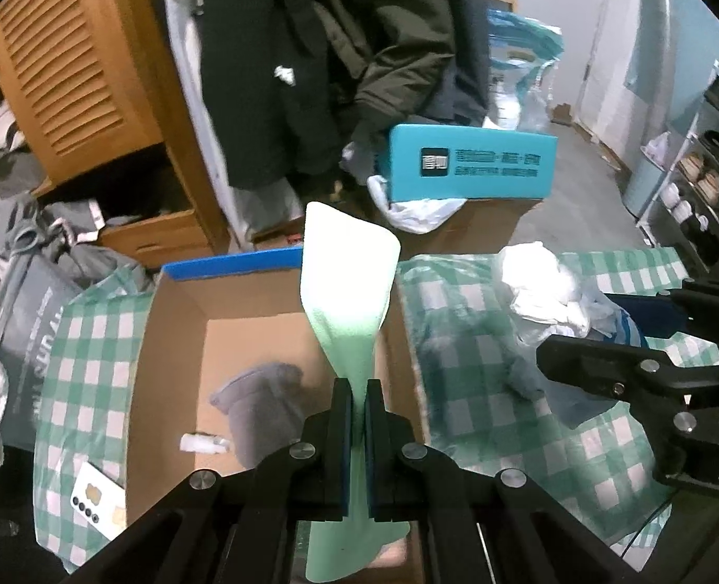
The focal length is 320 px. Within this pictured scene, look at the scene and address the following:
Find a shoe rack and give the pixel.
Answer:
(706, 182)

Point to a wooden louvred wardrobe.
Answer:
(73, 72)

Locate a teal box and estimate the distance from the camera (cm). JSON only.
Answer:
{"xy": [470, 168], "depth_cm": 50.8}

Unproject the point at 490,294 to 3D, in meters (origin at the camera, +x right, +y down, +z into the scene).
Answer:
(0.162, 0.002, 0.373)

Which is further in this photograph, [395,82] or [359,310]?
[395,82]

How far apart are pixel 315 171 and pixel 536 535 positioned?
0.595 meters

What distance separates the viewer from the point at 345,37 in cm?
42.9

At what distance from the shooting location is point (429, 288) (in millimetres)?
361

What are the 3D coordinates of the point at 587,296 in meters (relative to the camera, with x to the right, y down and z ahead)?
(0.090, 0.001, 0.103)

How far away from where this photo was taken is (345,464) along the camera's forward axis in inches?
2.94

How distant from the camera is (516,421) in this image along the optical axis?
29.1 cm

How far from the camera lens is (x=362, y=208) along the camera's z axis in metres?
0.758

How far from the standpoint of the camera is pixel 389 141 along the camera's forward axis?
47.7cm

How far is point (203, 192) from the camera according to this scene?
27.53 inches

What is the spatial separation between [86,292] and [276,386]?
434 millimetres

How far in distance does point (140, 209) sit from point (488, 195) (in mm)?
920

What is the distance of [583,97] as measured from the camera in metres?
1.246

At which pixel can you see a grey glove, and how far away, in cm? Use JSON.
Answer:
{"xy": [260, 407], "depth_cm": 25.2}

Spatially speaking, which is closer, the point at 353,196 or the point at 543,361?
the point at 543,361

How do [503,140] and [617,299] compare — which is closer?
[617,299]

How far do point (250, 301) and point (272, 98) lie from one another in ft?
1.146

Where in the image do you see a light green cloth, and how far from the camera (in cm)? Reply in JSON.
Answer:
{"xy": [347, 286], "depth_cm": 12.5}
